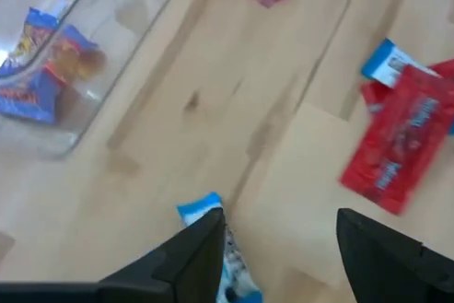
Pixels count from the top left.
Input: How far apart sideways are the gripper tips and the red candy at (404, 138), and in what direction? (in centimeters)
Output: 10.7 centimeters right.
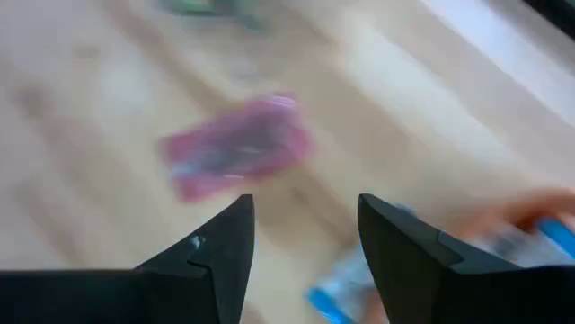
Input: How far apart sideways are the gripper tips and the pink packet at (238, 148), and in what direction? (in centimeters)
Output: 4.9 centimeters left.
